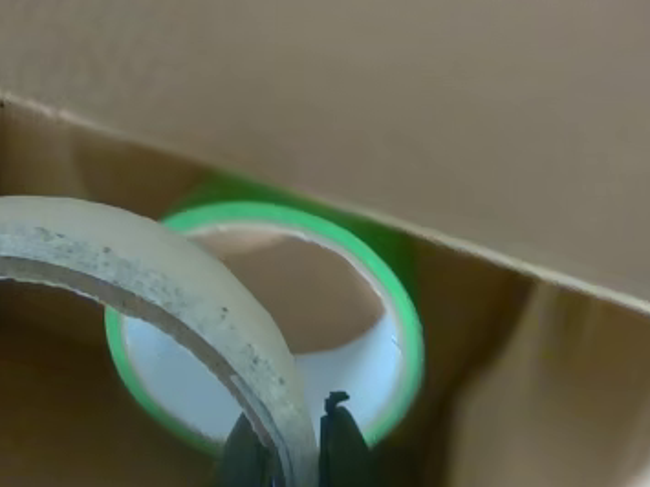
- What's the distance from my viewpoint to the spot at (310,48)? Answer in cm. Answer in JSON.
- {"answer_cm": 9.5}
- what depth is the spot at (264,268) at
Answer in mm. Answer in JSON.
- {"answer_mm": 215}
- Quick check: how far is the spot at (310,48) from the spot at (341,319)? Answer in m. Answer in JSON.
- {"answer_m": 0.139}
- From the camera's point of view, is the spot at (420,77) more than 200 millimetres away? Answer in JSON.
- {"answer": false}
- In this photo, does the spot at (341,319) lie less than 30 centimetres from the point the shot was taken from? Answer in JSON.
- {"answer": true}
